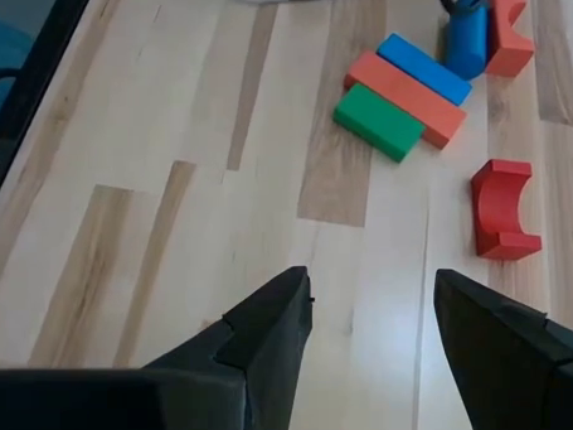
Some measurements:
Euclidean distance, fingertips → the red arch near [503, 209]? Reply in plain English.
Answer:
That's about 19.8 centimeters.
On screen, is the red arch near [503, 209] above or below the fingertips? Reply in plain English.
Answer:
In the image, the red arch near [503, 209] is above the fingertips.
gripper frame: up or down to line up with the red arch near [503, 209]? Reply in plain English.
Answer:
It's down.
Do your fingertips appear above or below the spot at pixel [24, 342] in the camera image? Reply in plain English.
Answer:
The fingertips appear above the spot at pixel [24, 342] in the camera image.
